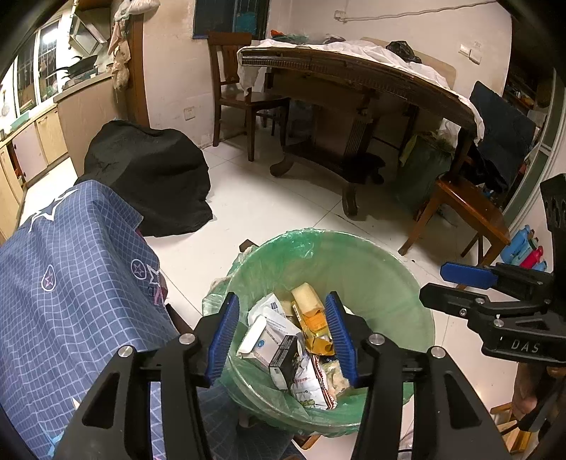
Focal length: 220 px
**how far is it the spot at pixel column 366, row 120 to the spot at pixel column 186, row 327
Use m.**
Straight line: 0.827 m.

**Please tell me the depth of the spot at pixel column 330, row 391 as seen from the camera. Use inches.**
It's 8.3 in away.

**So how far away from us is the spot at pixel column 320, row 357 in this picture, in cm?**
That's 28.0 cm.

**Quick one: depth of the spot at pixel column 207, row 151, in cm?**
I'd say 146.7 cm.

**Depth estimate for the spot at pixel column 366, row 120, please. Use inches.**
25.1 in from the camera.

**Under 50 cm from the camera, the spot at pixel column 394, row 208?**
No

